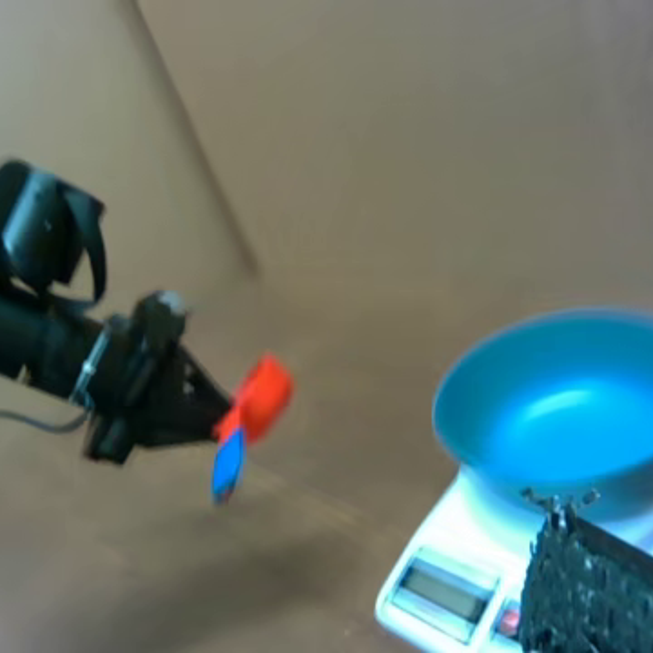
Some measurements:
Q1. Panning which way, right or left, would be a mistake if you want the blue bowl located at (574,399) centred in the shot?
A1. left

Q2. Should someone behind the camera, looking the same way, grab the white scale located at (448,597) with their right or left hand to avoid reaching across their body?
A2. right

